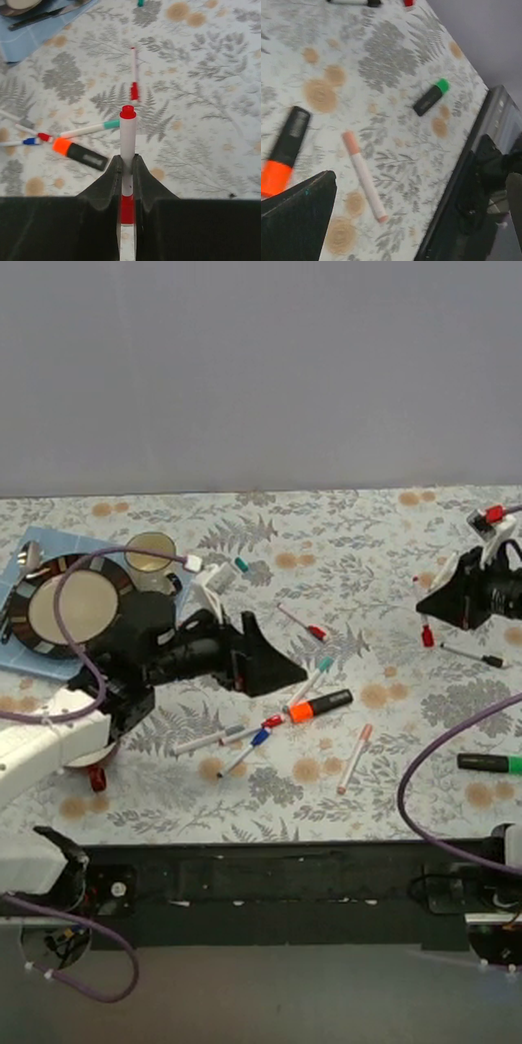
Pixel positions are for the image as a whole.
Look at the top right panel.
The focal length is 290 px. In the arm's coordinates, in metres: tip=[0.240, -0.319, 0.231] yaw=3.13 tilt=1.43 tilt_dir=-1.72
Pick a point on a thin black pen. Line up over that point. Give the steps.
Thin black pen: pixel (351, 0)
Going straight down, the gripper lands at: (272, 235)
Gap right in the image ≈ 0.024 m
Gap up in the image ≈ 0.355 m
Image right, in the arm's axes = (cos(yaw), sin(yaw)) = (cos(3.13), sin(3.13)) = (-1.000, 0.012)
Image up, in the arm's axes = (-sin(yaw), cos(yaw)) = (-0.012, -1.000)
Move = gap right × image right + gap up × image up = 0.024 × (-1.000, 0.012) + 0.355 × (-0.012, -1.000) = (-0.028, -0.355) m
New position = tip + move = (0.240, -0.319) + (-0.028, -0.355) = (0.212, -0.674) m
Length of the move = √((-0.028)² + (-0.355)²) = 0.356 m
Lined up to begin with (within 0.02 m)? 0.356 ≥ 0.02, so no
